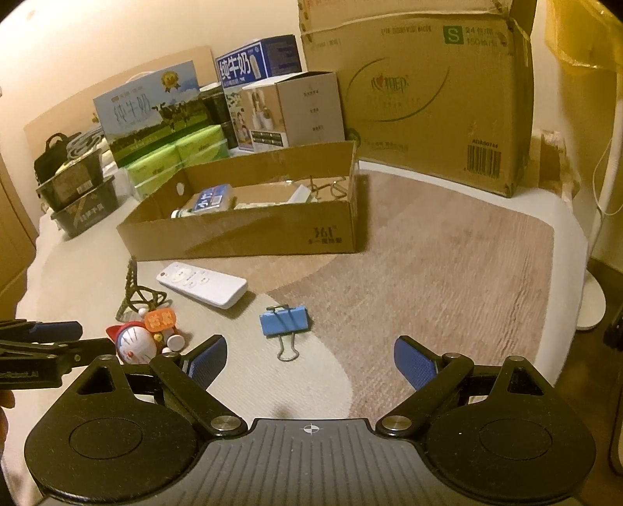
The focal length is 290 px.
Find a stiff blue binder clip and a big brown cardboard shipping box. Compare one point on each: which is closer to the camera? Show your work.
Stiff blue binder clip: pixel (280, 320), depth ≈ 24.8 cm
Big brown cardboard shipping box: pixel (435, 81), depth ≈ 33.0 cm
Depths: 24.8 < 33.0
Closer to the camera: stiff blue binder clip
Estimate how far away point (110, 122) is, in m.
0.50
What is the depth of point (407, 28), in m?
0.30
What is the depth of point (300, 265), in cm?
32.2
